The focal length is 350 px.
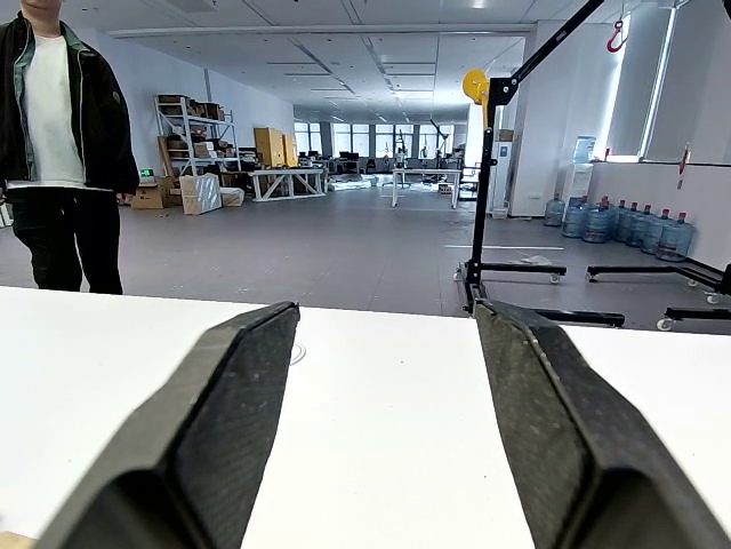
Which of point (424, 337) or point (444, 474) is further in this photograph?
point (424, 337)

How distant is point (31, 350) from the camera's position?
0.406m

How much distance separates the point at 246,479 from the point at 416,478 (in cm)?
21.0

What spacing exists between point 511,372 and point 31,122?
6.010ft

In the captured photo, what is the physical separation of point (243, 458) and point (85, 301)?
628 millimetres

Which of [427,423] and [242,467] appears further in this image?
[427,423]

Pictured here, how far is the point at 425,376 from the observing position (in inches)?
14.10

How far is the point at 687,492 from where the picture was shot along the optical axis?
46 mm

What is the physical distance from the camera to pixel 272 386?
83 mm

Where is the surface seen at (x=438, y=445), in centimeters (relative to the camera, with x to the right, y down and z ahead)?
(5.0, 12.2, 27.6)

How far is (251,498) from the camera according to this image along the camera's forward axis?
0.241 feet

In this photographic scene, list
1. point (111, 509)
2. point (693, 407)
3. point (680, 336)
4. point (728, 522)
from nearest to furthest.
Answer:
point (111, 509)
point (728, 522)
point (693, 407)
point (680, 336)

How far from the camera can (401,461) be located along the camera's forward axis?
0.859 feet

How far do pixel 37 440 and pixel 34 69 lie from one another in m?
1.604

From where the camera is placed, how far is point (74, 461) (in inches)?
10.21

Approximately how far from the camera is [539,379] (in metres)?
0.064

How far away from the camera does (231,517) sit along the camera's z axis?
0.064 meters

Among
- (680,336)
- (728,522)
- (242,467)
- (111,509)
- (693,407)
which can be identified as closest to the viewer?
(111,509)

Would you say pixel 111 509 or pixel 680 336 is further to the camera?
pixel 680 336

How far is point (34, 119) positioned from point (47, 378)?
144.2 centimetres

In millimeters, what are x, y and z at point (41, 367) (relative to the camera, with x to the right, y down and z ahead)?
(-363, 83, 374)

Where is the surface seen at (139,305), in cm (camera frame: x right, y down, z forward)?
(-35.3, 2.2, 52.1)

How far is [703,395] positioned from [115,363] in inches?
23.81
